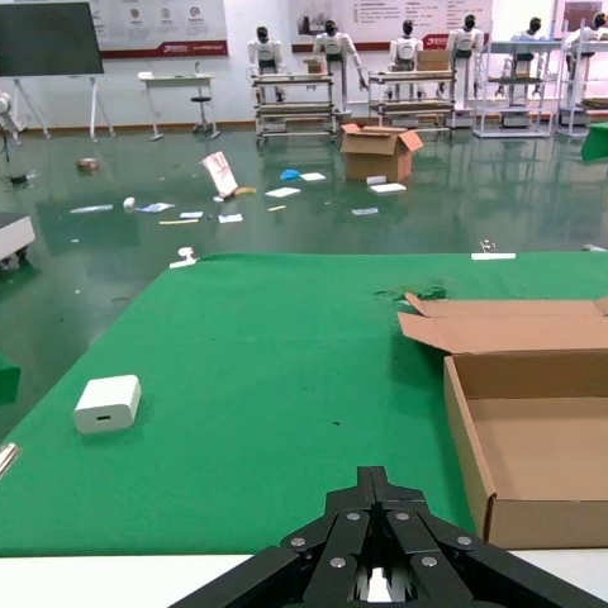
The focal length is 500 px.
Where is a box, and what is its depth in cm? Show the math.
Position in the image: (375, 151)
Endpoints: (342, 151), (411, 155)
Apparent span = √((411 − 342)² + (155 − 151)²) = 69 px
True span ≈ 56.1 cm
Distance = focal length × true span / apparent span = 500 × 56.1 / 69 = 406.5 cm
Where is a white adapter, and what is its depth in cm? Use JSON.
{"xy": [108, 404], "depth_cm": 46.5}
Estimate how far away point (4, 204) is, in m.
3.615
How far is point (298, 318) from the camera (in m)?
0.662
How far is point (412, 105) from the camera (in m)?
4.924
